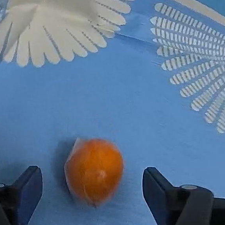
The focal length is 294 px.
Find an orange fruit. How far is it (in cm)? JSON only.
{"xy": [95, 172], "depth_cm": 17.2}
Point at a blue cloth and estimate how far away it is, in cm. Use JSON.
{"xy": [24, 115], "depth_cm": 22.1}
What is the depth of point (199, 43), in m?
0.312
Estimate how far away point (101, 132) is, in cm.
23.0
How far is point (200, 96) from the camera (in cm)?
27.8
